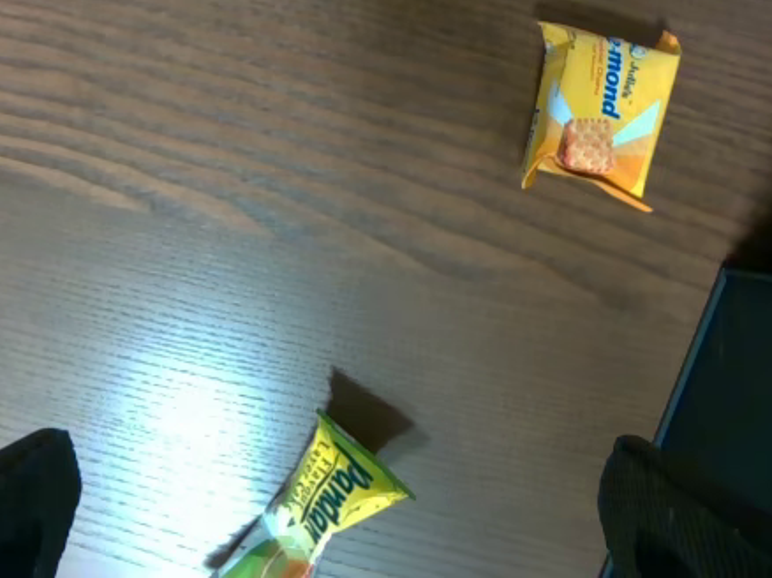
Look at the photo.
The yellow biscuit packet at (x=607, y=78) is located 20.9 cm from the end effector's fingertips.
Relative to the jaws, the side-to-side position of the green packet at (x=341, y=489) is 0.3 cm right.
On the wrist cam picture, the green packet at (x=341, y=489) is away from where the fingers aim, vertically, by 12.5 cm down.
Relative to the camera, the green packet at (x=341, y=489) sits at a depth of 24.8 cm.
